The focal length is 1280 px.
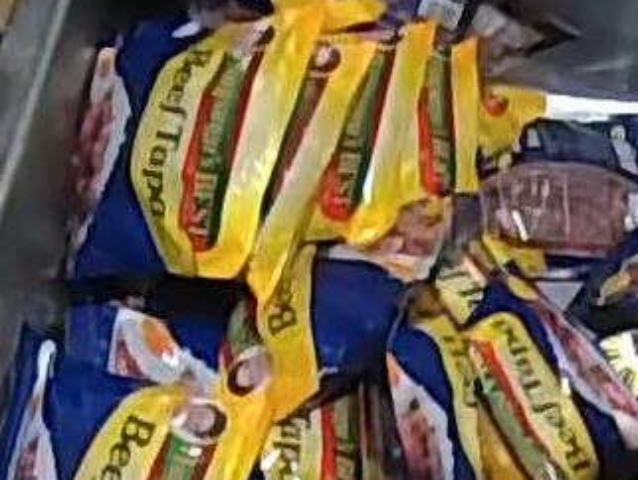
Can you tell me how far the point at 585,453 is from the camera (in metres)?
0.681

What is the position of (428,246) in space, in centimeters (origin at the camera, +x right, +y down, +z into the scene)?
(5.5, 0.3, 63.5)

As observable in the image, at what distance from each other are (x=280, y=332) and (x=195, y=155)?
0.095 metres

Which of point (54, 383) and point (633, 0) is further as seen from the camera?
point (633, 0)

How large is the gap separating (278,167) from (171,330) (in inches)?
4.03

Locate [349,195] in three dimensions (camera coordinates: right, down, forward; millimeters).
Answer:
(16, -23, 675)

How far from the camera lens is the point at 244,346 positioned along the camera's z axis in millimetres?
631

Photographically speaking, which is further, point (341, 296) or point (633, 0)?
point (633, 0)

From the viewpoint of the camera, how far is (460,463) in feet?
2.111

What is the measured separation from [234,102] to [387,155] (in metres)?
0.097

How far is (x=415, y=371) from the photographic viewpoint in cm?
63.0

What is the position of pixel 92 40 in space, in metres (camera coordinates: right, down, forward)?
(-0.128, -0.113, 0.758)

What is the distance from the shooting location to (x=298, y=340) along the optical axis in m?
0.608

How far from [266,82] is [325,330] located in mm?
128

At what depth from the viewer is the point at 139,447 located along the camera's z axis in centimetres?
59.6

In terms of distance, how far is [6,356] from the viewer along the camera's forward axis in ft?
2.140

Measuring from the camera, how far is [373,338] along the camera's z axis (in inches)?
23.37

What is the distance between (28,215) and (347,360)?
8.08 inches

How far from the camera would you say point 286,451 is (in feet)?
2.017

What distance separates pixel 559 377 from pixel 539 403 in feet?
0.082
